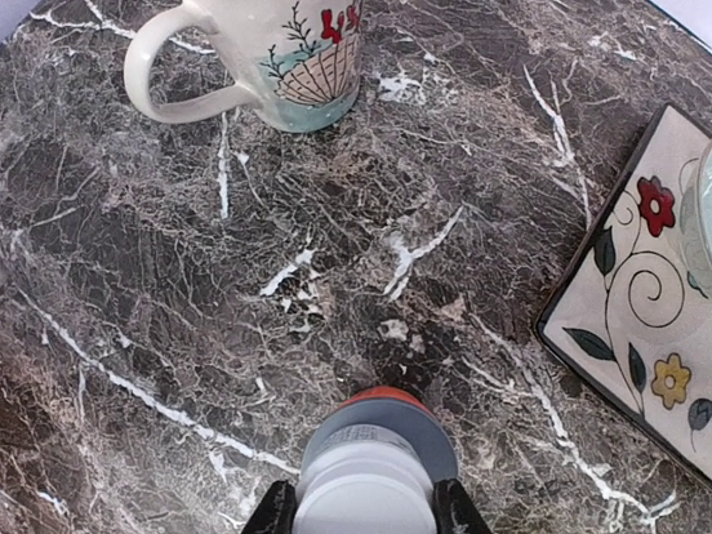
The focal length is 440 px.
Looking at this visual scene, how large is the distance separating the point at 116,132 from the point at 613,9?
16.26 inches

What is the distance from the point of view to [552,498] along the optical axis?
0.717 feet

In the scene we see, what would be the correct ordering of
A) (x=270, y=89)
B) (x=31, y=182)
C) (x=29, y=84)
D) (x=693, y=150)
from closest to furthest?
(x=270, y=89)
(x=693, y=150)
(x=31, y=182)
(x=29, y=84)

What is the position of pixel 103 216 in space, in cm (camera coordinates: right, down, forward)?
(-17.3, -3.6, 26.9)

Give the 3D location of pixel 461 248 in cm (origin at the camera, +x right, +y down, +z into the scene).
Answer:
(6.1, -1.1, 25.3)

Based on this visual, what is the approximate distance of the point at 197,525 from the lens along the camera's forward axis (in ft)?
0.737

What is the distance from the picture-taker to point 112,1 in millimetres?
316

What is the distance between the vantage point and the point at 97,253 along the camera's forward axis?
0.264 m

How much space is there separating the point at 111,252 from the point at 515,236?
258mm

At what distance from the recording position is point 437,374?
23.8 cm

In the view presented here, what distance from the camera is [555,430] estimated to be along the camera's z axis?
0.228 m

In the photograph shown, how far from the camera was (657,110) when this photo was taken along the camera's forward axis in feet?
0.810

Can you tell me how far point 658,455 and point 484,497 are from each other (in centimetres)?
12.1

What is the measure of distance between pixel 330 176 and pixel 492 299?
0.397 ft

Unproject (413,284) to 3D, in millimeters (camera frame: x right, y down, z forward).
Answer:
(33, 10, 250)

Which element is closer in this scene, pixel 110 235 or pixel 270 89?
pixel 270 89

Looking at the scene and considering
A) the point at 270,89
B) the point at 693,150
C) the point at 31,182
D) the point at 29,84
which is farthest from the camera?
the point at 29,84

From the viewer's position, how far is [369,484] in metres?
0.079

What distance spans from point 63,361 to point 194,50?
243 mm

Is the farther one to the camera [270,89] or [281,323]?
[281,323]

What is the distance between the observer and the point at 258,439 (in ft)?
0.772

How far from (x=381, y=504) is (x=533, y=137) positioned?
0.255m

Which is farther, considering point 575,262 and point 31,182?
point 31,182
